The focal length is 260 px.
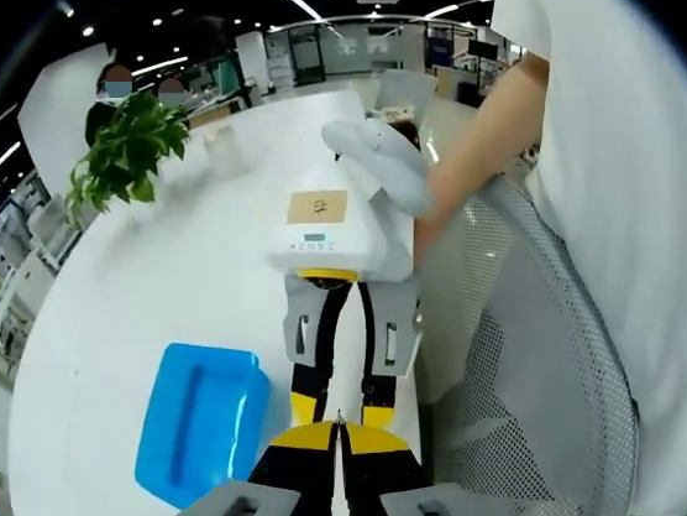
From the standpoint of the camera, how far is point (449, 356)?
246 mm

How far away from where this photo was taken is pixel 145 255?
449 mm

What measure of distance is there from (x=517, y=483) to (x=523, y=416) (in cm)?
5.7

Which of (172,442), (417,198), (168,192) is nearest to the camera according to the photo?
(417,198)

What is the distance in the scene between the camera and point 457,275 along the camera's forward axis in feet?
0.872

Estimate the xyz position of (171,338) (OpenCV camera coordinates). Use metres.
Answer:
(-0.245, 0.105, 0.297)

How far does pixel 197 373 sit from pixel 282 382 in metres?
0.110

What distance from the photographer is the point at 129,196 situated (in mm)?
451

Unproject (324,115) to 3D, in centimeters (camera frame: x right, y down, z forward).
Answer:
(-7.3, -57.1, 92.7)

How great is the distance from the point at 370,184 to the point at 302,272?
4.5cm

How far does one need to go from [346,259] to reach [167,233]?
22.11 inches

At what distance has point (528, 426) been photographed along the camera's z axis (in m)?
0.131

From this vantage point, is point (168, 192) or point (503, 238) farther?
point (168, 192)

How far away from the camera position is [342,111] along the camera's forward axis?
37.29 inches

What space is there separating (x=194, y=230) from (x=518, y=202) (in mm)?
539

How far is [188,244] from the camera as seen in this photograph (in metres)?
0.443

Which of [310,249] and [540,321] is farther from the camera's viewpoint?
[540,321]

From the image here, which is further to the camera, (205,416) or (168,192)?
(168,192)

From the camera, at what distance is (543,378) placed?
0.142 metres

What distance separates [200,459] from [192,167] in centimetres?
88.2

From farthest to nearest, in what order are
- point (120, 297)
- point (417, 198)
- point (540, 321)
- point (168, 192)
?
point (168, 192) > point (120, 297) > point (540, 321) > point (417, 198)

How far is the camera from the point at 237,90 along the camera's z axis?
4.477 ft

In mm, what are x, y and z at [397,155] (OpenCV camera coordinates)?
(20, -39, 92)
